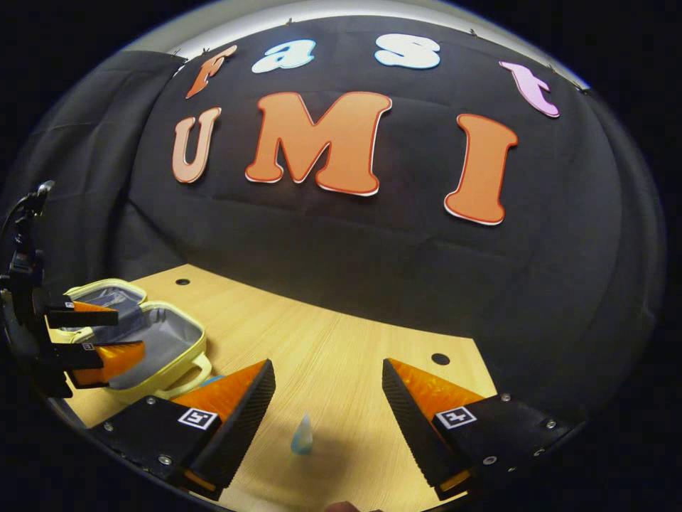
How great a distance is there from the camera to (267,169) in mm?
529

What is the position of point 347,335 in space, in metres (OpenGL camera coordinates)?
(0.019, -0.224, -0.538)

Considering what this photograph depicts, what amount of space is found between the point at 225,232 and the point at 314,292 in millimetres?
345

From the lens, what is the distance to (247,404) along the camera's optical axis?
3.29 inches

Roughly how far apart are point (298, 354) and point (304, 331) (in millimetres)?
94

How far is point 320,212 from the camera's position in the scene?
53.7 cm

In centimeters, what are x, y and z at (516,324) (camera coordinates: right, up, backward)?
(51.4, -21.8, -48.5)

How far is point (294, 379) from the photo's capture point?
0.36 metres

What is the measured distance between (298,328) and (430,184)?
49.4 centimetres

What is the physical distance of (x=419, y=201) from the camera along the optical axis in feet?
1.54

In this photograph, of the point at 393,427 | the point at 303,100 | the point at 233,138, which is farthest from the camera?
the point at 233,138

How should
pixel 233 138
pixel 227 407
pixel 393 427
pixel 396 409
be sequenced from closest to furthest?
pixel 227 407 → pixel 396 409 → pixel 393 427 → pixel 233 138

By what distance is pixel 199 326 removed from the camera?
355 mm

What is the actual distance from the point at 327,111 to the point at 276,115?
141 millimetres

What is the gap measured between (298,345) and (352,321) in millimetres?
188

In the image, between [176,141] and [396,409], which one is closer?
[396,409]

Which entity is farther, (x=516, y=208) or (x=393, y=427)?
(x=516, y=208)

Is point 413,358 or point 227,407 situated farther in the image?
point 413,358

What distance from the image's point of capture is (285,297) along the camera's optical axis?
2.201ft

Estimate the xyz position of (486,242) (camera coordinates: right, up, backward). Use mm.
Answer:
(341, 39, -455)

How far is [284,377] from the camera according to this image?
363 mm

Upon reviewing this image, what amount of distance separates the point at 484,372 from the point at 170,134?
4.458 ft

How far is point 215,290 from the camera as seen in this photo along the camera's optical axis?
2.068 ft
